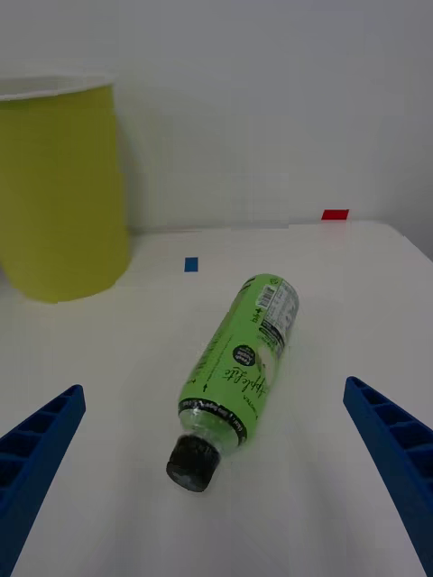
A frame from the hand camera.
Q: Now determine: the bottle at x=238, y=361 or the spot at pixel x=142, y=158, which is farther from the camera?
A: The spot at pixel x=142, y=158
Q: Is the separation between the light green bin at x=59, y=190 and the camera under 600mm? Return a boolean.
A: True
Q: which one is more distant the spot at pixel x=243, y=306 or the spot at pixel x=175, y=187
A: The spot at pixel x=175, y=187
